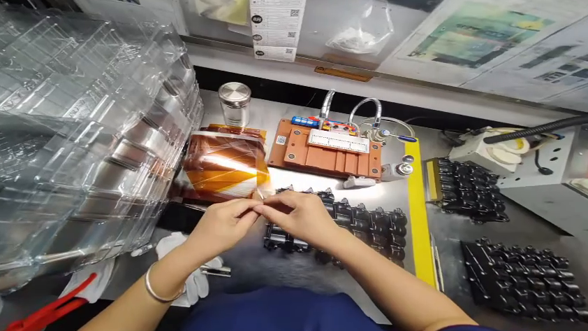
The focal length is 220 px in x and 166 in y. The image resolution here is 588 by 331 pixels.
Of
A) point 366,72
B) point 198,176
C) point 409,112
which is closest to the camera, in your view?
point 366,72

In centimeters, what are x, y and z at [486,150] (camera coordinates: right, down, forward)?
(57.3, -6.4, 69.4)

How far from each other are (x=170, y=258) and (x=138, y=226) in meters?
0.184

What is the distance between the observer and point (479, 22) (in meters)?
0.340

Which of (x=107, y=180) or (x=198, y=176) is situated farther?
(x=198, y=176)

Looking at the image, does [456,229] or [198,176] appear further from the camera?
[456,229]

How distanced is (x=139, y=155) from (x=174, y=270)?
0.695 ft

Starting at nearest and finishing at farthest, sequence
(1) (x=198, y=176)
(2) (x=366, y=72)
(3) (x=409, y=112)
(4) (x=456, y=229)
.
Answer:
(2) (x=366, y=72), (1) (x=198, y=176), (4) (x=456, y=229), (3) (x=409, y=112)

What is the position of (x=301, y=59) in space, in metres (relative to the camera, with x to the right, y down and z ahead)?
(0.018, -0.342, 0.495)

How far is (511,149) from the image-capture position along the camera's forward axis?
2.327 feet

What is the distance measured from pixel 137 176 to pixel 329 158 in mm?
432

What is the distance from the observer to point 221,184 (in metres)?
0.511

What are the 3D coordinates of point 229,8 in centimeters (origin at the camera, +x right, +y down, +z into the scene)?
(-11.0, -35.6, 32.3)

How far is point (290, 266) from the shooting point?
0.576m

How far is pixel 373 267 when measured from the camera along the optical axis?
312mm

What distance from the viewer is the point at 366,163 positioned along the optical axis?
61.7 cm

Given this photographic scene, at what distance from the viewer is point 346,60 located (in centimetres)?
46.7

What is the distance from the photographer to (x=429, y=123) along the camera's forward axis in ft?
2.690

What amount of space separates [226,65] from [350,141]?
0.421 meters

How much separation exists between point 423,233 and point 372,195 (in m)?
0.782

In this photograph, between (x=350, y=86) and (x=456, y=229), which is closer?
(x=350, y=86)

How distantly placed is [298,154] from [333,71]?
289 millimetres

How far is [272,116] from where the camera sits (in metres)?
0.677
